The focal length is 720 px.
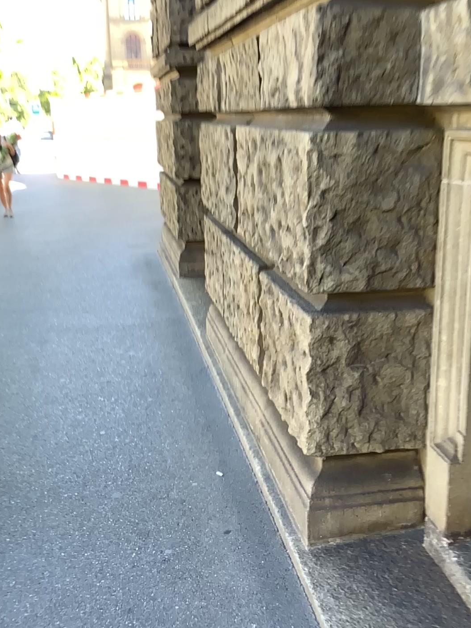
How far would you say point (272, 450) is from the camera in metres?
2.60

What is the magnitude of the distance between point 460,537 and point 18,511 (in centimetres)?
153

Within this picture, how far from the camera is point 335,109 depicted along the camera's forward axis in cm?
195

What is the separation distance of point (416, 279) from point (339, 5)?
2.55 feet

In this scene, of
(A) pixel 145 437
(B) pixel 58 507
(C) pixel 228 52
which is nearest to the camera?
(B) pixel 58 507

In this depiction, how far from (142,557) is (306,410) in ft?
2.38

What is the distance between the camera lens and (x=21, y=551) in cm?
237

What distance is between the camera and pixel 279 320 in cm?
237

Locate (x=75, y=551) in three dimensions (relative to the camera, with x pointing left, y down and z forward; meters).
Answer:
(0.53, 0.78, 2.36)

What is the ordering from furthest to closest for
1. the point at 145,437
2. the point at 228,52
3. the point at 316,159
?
1. the point at 145,437
2. the point at 228,52
3. the point at 316,159

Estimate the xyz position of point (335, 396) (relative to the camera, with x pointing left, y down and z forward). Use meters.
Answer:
(-0.30, 0.24, 2.11)

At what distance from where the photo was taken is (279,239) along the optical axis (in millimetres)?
2288

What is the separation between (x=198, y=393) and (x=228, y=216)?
990 mm

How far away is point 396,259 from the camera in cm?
203

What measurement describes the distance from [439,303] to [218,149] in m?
1.65

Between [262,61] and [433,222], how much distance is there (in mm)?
823

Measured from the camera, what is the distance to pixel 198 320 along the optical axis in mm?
4684

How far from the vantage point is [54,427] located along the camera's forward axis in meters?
3.31

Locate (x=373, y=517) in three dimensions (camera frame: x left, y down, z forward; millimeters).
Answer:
(-427, 632, 2239)

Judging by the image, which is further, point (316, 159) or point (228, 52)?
point (228, 52)

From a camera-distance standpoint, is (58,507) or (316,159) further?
(58,507)

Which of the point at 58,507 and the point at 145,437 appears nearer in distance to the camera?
the point at 58,507

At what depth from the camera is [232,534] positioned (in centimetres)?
240
